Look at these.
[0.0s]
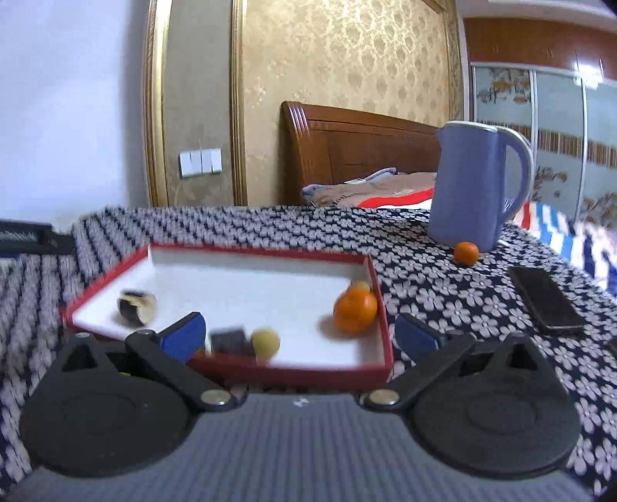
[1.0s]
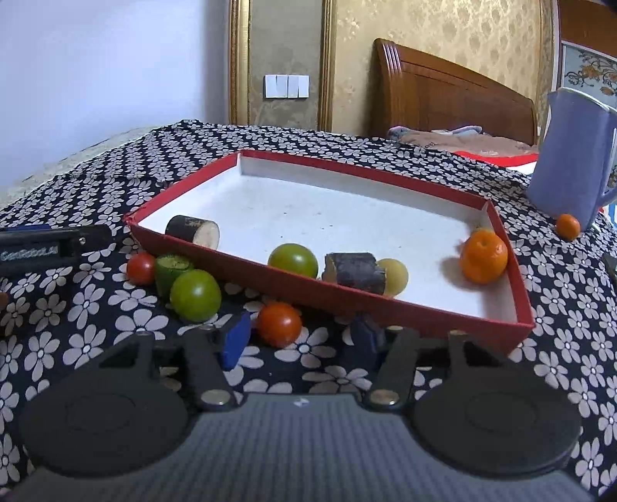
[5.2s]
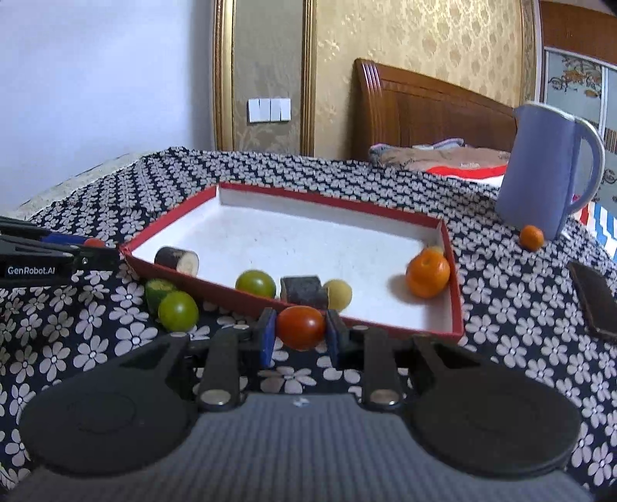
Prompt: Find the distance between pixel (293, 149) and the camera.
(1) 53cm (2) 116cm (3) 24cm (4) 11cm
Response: 2

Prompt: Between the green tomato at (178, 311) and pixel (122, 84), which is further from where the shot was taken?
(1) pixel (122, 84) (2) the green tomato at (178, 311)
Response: 1

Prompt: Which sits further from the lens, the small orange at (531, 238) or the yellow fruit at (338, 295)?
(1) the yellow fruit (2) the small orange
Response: 2

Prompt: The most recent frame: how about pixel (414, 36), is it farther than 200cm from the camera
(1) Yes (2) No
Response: 2

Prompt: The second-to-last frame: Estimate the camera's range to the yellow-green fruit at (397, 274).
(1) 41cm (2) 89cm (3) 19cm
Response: 3

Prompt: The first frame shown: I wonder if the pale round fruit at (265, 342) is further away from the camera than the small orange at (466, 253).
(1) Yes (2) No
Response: 2

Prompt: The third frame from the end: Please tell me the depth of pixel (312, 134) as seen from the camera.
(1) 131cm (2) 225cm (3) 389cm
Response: 1

